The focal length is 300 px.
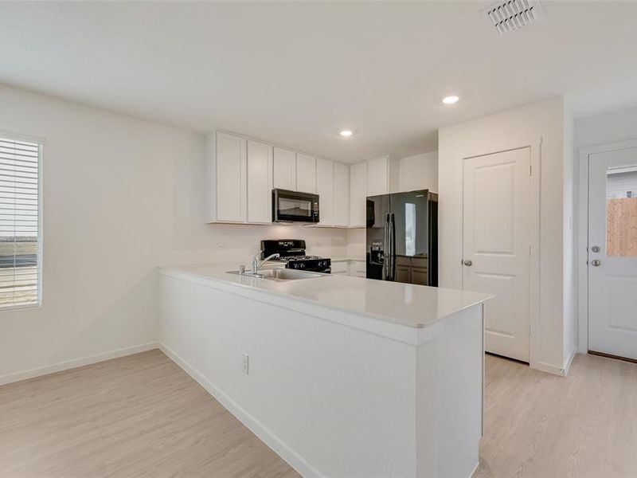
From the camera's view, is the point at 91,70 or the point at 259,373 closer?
the point at 259,373

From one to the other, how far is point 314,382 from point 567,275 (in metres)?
2.57

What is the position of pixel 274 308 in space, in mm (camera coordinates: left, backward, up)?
(240, -1686, -386)

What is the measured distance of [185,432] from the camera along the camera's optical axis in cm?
185

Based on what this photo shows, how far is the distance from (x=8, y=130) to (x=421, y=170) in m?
4.32

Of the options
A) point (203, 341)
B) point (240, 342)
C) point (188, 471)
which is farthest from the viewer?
point (203, 341)

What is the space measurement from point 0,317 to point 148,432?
1730 mm

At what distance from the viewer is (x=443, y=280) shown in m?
3.24

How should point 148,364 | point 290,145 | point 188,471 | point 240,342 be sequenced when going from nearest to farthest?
1. point 188,471
2. point 240,342
3. point 148,364
4. point 290,145

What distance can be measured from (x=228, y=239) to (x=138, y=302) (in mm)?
1160

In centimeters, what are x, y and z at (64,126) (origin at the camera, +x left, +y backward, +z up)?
(223, -279, 100)

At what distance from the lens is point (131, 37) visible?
1861mm

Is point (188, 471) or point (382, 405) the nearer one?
point (382, 405)

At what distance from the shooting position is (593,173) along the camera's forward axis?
290 centimetres

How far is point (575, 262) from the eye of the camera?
2982mm

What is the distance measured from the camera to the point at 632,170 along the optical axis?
2.71 meters

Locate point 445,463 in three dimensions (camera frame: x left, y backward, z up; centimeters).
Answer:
(-53, -122, -92)

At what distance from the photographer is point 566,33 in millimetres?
1697

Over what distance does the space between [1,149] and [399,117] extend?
11.2 ft

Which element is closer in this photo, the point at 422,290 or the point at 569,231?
the point at 422,290

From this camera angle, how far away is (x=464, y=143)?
3039 millimetres

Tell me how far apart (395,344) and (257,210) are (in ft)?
9.66

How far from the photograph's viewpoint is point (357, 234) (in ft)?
16.9
